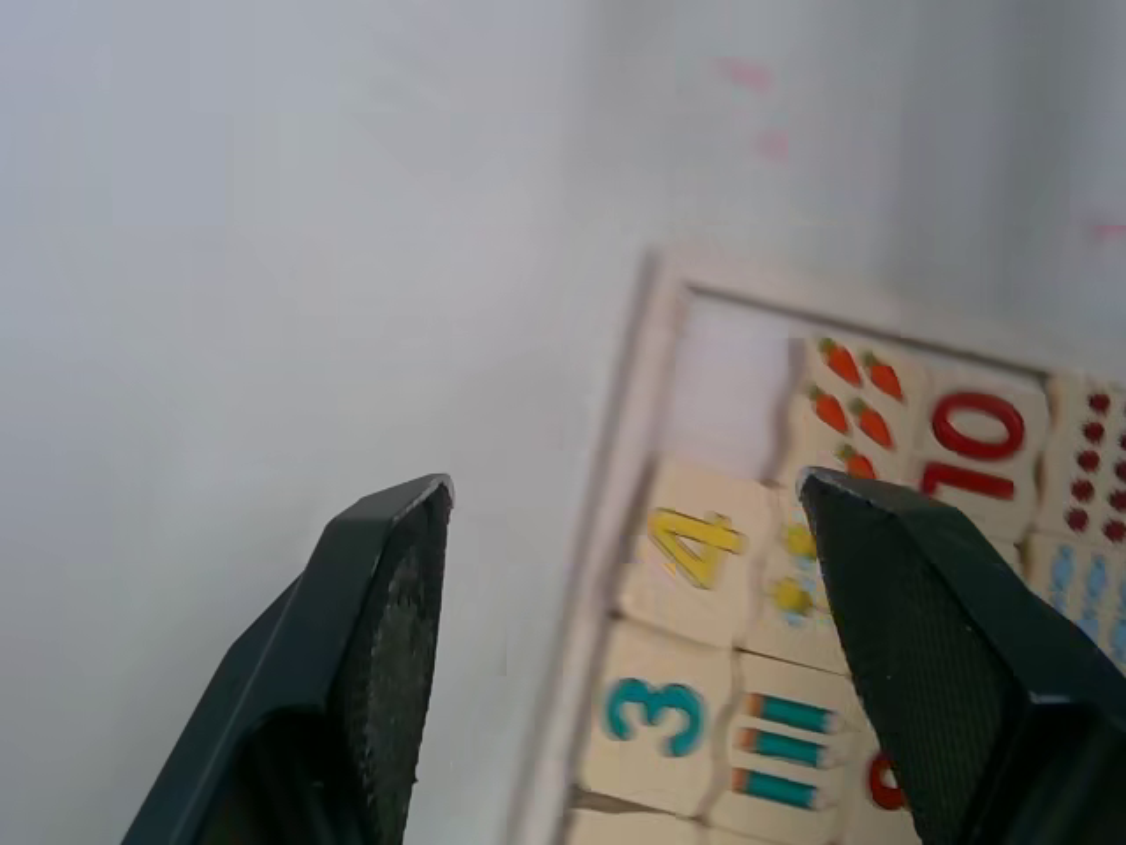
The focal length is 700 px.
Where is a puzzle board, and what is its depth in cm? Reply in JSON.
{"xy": [701, 717], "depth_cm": 14.5}
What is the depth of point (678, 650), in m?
0.147
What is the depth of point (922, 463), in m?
0.153
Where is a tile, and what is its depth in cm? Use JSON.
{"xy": [662, 690], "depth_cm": 14.6}
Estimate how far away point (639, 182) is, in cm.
16.6
